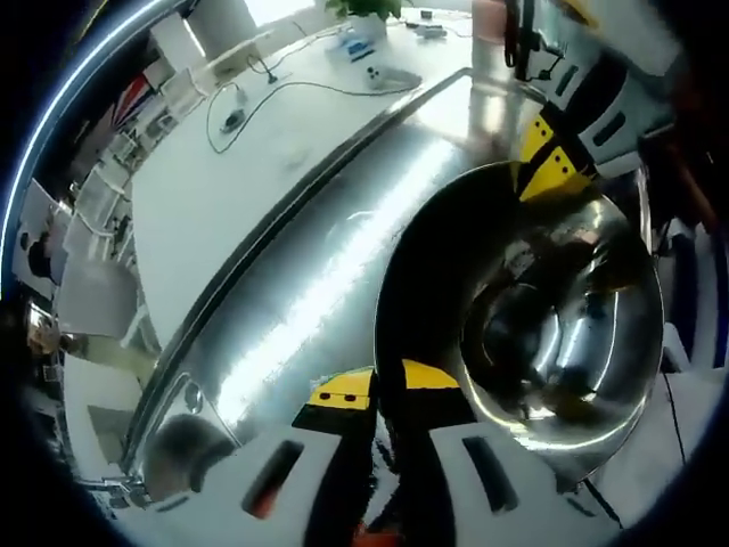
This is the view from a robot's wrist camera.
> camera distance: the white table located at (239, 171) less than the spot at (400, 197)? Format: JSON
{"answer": false}
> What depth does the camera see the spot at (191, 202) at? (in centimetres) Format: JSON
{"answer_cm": 39.5}
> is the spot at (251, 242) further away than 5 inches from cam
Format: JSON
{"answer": true}
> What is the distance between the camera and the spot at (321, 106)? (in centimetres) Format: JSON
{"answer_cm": 43.5}
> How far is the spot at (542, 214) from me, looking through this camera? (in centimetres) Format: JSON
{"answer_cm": 13.4}
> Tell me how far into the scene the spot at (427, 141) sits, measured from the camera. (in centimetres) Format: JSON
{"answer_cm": 26.8}
